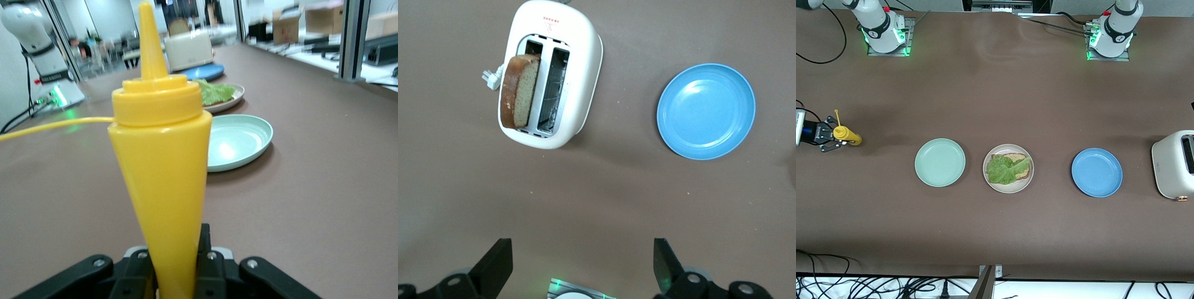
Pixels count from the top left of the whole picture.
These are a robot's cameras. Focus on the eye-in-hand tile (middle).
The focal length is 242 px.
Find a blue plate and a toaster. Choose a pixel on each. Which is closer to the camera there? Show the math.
Blue plate: at (705, 110), depth ≈ 50.7 cm
Toaster: at (578, 37), depth ≈ 34.6 cm
Comparison: 34.6 < 50.7
Closer: toaster
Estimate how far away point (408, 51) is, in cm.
52.8
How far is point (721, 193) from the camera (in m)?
0.56
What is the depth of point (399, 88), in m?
0.55
